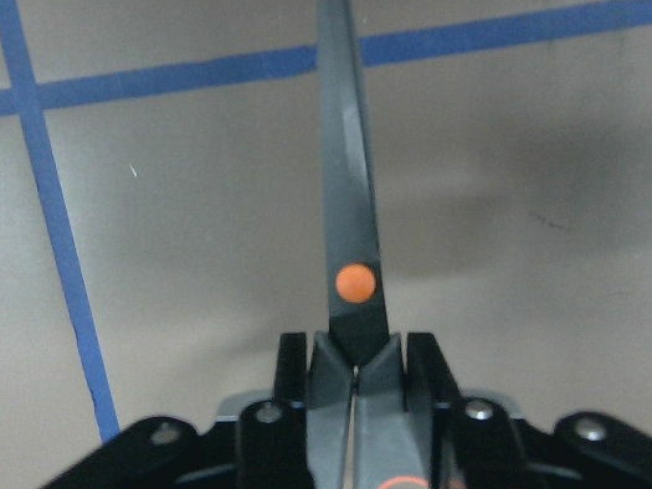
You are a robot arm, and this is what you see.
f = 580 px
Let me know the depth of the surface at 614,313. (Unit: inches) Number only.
8.7
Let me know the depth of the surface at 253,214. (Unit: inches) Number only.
8.7
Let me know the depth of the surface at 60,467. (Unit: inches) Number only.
10.3
